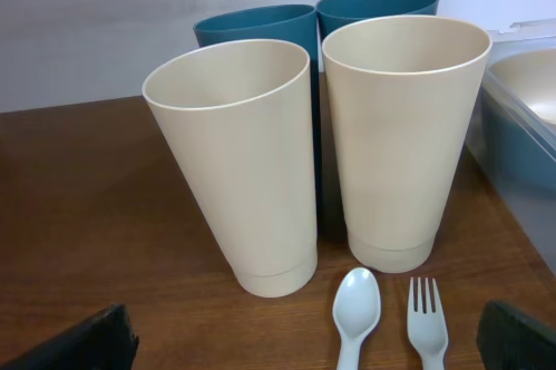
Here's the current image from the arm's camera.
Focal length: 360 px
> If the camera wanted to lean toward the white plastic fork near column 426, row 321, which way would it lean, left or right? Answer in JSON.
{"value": "right"}
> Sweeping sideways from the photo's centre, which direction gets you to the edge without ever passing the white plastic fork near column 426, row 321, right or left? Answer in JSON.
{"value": "left"}
